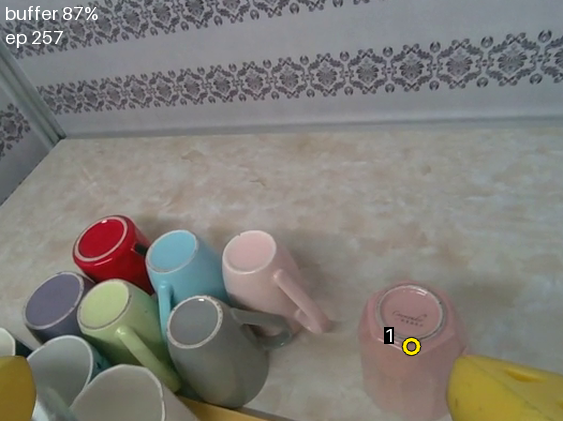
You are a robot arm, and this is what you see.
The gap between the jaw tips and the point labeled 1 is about 9.1 in.
